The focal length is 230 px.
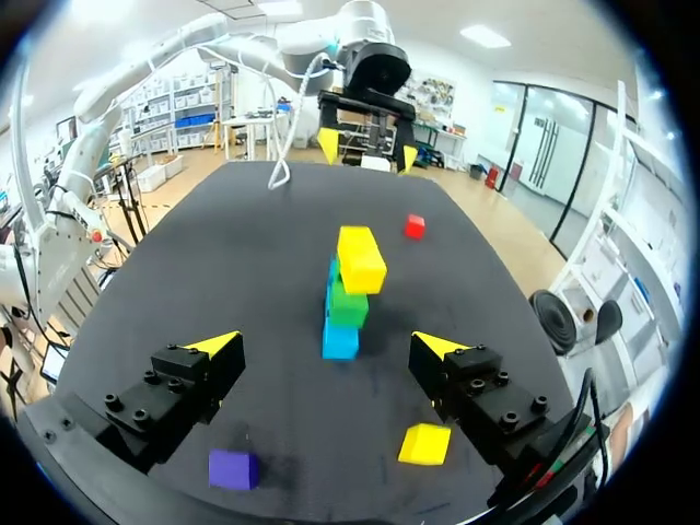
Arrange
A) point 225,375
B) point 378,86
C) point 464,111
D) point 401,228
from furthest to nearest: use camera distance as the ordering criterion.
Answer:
point 464,111, point 401,228, point 378,86, point 225,375

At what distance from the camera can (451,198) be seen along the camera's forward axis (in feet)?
1.896

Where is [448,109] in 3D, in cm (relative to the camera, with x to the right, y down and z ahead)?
(224.3, -283.9, 347.7)

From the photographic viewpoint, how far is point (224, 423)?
0.139m

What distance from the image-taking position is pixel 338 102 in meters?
0.243

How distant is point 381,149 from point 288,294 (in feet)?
8.419

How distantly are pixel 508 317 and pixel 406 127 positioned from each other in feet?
1.001

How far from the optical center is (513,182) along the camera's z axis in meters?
3.267

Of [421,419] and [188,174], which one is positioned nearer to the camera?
[421,419]

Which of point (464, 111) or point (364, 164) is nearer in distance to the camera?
point (364, 164)

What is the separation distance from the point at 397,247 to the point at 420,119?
4.442m

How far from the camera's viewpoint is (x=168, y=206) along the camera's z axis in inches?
75.14

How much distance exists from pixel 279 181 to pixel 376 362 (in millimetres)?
462

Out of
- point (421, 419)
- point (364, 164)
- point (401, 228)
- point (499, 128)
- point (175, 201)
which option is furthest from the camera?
point (499, 128)

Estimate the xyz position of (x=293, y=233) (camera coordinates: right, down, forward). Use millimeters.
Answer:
(-65, -33, 363)

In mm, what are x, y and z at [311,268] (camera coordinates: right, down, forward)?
(-31, 19, 304)

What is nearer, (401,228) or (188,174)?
(401,228)

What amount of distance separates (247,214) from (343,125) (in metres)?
3.587

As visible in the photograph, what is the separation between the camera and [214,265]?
0.286 m

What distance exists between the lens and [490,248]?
398mm

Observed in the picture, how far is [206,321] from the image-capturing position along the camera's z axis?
0.715 ft

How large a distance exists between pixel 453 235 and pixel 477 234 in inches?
3.08

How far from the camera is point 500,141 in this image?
3.240m
